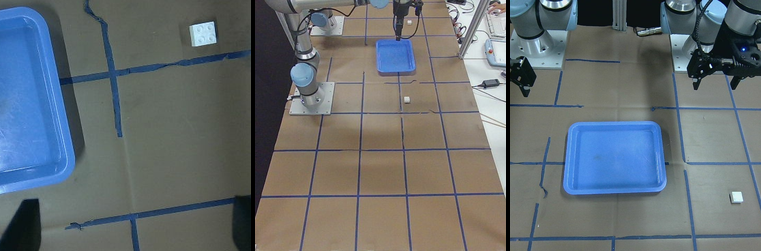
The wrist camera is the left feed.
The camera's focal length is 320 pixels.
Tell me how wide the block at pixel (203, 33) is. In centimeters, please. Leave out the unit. 3.9
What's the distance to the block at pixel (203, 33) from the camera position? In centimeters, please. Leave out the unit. 46.4
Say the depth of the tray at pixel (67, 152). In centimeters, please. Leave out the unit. 47.3
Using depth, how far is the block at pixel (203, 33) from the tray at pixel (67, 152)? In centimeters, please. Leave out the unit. 26.6
